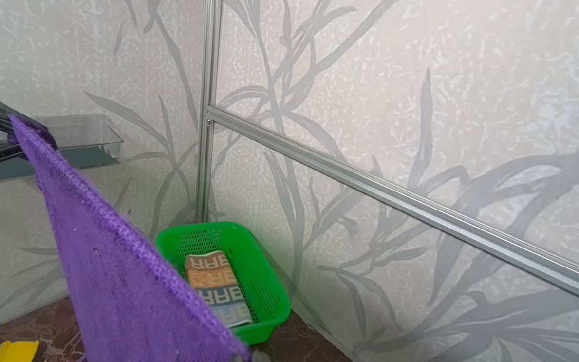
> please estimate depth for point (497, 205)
Looking through the camera, point (497, 205) is about 571 mm away.
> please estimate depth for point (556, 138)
Looking through the camera, point (556, 138) is about 512 mm away.
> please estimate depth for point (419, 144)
Looking through the camera, point (419, 144) is about 626 mm away.
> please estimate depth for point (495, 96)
Looking through the camera, point (495, 96) is about 543 mm away.
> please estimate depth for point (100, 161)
Looking through the camera, point (100, 161) is about 680 mm away.
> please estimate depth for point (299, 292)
Looking through the camera, point (299, 292) is about 897 mm away.
